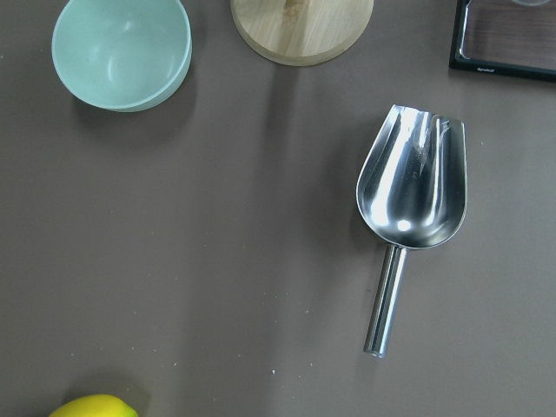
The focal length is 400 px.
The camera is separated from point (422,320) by 38.5 cm.
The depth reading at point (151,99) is 37.3 cm.
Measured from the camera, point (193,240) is 40.8 cm away.
